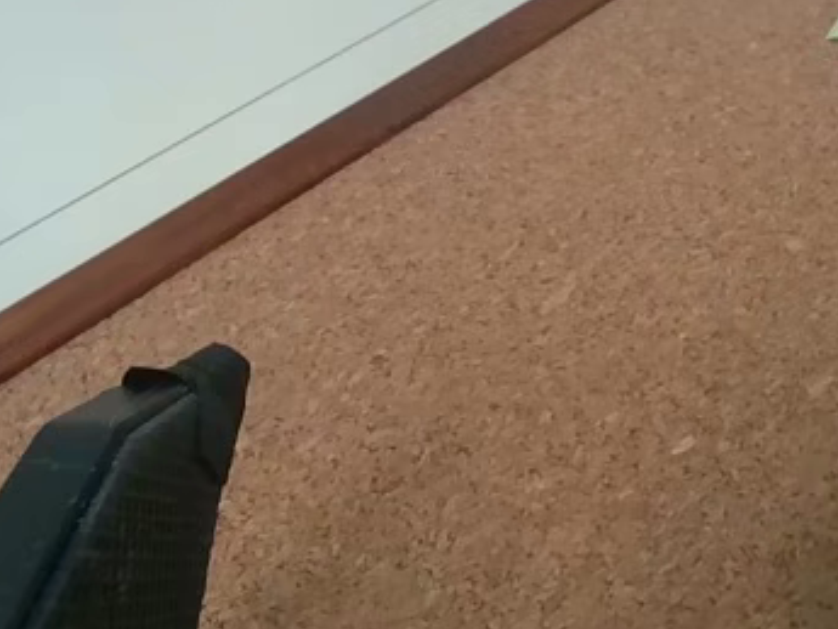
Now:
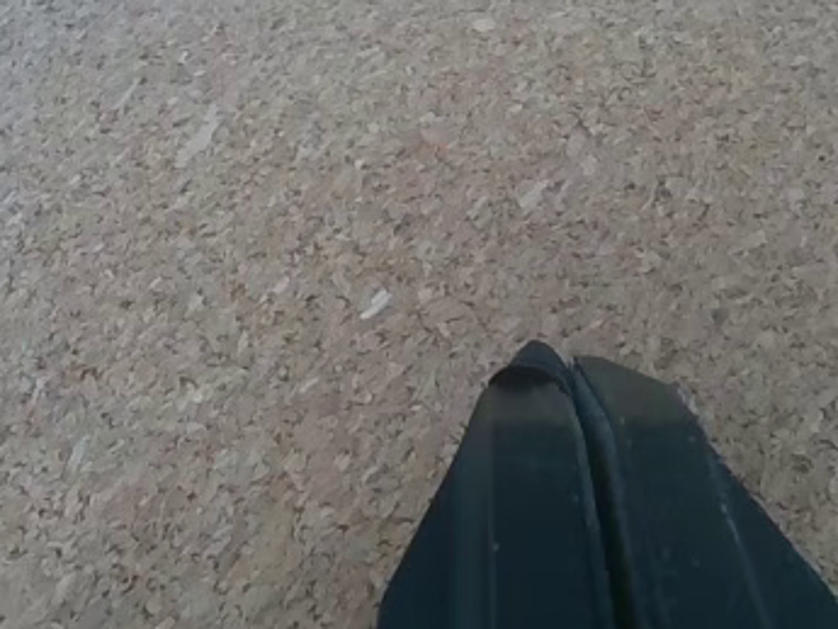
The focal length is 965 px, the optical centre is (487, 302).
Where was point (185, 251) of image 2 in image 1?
[542, 377]
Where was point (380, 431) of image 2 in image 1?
[677, 539]
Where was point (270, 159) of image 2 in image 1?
[613, 320]
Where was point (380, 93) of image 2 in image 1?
[704, 285]
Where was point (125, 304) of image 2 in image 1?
[493, 407]
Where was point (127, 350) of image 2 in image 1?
[492, 441]
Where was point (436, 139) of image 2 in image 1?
[745, 328]
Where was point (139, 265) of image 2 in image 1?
[506, 381]
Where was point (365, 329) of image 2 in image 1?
[673, 461]
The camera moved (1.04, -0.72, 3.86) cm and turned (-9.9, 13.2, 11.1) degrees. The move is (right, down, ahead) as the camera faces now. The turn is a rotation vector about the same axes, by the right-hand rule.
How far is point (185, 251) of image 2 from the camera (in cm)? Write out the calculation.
Same point in image 1: (542, 377)
Lens distortion: small
Without the rotation = (542, 377) rotated by (9.9, -13.2, -11.1) degrees = (316, 220)
Shift in x = 316 - 185 = 131 px
Pixels from centre = 316 - 487 = -171 px
Depth = (focal length * move right - pixels from centre * move ahead) / shift = (965 * 1.04 - (-171) * 3.86) / 131 = (1003.6 - (-660.06)) / 131 = 1663.66 / 131 = 12.7 cm
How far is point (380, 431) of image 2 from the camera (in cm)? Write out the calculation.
Same point in image 1: (677, 539)
Lens distortion: small
Without the rotation = (677, 539) rotated by (9.9, -13.2, -11.1) degrees = (475, 347)
Shift in x = 475 - 380 = 95 px
Pixels from centre = 475 - 487 = -12 px
Depth = (focal length * move right - pixels from centre * move ahead) / shift = (965 * 1.04 - (-12) * 3.86) / 95 = (1003.6 - (-46.32)) / 95 = 1049.92 / 95 = 11.1 cm
